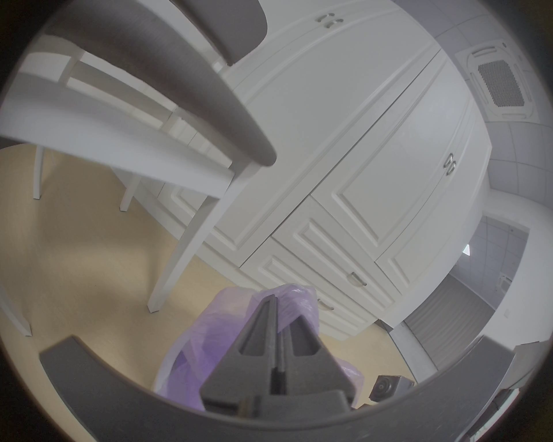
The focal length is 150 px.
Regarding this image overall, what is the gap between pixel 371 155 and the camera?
41.6cm

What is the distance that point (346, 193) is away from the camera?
454 mm

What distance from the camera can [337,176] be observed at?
1.437 feet

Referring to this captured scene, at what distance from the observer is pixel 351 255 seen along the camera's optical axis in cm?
51.2

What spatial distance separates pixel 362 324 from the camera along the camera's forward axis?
25.63 inches

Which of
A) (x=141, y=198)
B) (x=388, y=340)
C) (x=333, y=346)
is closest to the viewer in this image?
(x=141, y=198)

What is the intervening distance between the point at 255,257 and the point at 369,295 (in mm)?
553

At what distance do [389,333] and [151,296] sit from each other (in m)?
2.756

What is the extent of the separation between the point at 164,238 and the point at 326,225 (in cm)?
57.8

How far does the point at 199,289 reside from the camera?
42.6 centimetres

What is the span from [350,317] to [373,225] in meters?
0.491

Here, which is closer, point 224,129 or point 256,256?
point 224,129

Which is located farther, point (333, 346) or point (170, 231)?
point (333, 346)

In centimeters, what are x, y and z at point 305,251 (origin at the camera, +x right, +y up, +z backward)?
(10.0, -10.3, -50.7)

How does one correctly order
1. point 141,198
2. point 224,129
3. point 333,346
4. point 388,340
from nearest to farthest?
point 224,129 → point 141,198 → point 333,346 → point 388,340

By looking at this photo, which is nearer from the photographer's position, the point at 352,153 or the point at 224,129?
the point at 224,129

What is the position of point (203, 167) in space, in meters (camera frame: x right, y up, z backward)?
(-0.075, 0.056, -0.139)

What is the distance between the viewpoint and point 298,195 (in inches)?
17.93

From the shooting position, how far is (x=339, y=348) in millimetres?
632

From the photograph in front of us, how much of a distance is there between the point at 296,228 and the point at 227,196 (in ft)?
1.061

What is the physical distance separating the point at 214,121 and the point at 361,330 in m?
1.058

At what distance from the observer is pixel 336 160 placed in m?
0.424

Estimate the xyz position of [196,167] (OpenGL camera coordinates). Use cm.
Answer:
(-7.9, 5.4, -13.2)
